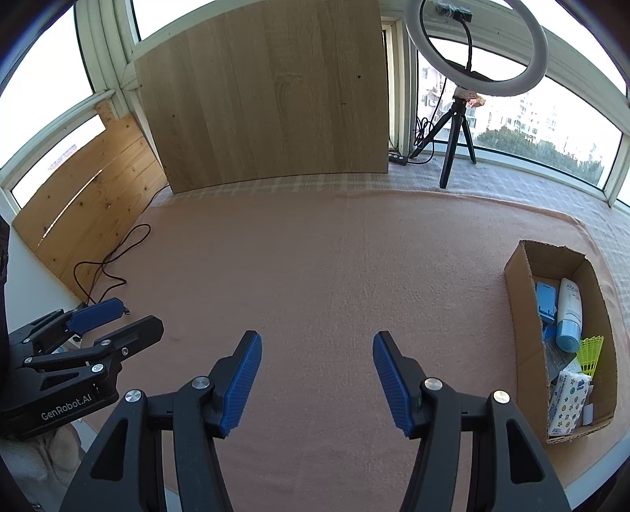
Which is closer to where the photo was taken from, the surface at x=122, y=212 or the surface at x=221, y=294?
A: the surface at x=122, y=212 B: the surface at x=221, y=294
B
Which is closer to where the photo was taken from, the surface at x=127, y=206 or the surface at x=282, y=356?
A: the surface at x=282, y=356 B: the surface at x=127, y=206
A
depth of the surface at x=368, y=219
A: 17.9cm B: 37.7cm
B
In this picture, how far from the camera is the surface at x=204, y=231?
A: 80.7cm B: 42.2cm C: 294.8cm D: 154.2cm
B
What's the depth to the surface at x=385, y=186?
A: 87.8cm B: 179.4cm C: 43.0cm
C
If you measured straight from the surface at x=204, y=231 to the surface at x=282, y=356 with a ruler, what would you get?
A: 45.8cm B: 29.2cm
B
